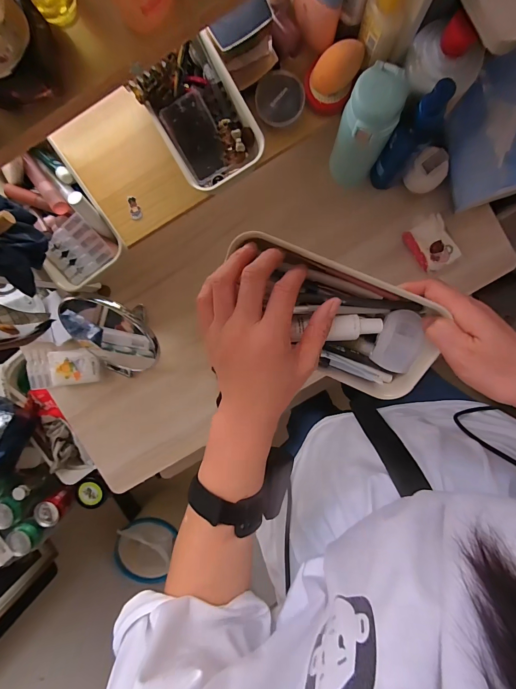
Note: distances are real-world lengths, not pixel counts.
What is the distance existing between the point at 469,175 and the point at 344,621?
52.9cm

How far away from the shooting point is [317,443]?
18.00 inches

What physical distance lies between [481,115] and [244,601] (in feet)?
2.010

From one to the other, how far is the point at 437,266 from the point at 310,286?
0.295m

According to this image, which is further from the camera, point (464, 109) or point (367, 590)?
point (464, 109)

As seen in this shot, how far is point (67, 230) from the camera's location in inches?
15.62

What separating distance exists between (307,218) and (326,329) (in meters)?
0.339

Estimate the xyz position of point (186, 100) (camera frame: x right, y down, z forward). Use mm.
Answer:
(-83, -282, 379)

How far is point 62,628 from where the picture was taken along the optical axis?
0.880 metres

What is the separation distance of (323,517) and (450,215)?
0.463m

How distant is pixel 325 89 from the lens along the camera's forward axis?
387 mm

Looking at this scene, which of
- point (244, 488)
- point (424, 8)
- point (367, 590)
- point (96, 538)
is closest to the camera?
point (367, 590)

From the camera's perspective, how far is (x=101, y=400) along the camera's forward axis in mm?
555

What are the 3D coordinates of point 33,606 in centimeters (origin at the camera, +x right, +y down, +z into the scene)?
(-54.8, 63.9, 79.6)

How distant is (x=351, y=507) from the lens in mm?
330

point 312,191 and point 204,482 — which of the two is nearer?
point 204,482

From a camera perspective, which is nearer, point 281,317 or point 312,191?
point 281,317

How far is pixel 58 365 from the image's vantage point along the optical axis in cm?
52.0

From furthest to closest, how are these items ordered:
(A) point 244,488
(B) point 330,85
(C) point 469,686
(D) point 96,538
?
(D) point 96,538, (B) point 330,85, (A) point 244,488, (C) point 469,686

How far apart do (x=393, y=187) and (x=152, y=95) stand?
0.351m

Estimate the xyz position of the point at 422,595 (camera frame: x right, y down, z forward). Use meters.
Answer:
(0.090, 0.138, 0.179)

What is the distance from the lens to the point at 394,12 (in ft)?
1.032

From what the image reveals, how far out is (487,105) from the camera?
1.367 ft
